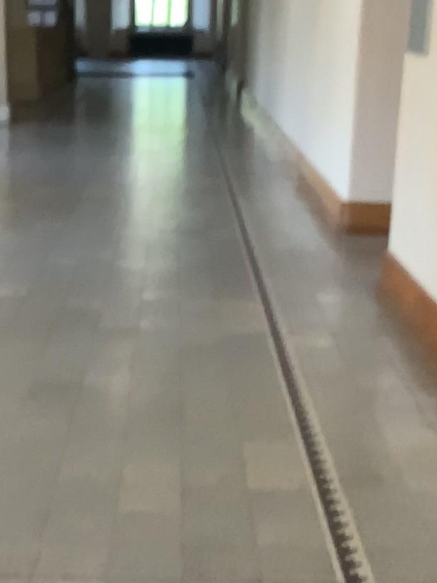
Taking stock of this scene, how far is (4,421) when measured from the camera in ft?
13.3

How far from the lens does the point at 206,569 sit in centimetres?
302

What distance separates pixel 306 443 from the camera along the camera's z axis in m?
3.96

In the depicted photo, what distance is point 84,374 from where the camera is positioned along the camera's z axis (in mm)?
4615

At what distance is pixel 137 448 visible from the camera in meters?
3.85

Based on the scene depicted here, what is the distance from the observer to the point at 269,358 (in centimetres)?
491

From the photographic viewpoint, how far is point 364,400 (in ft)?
14.5
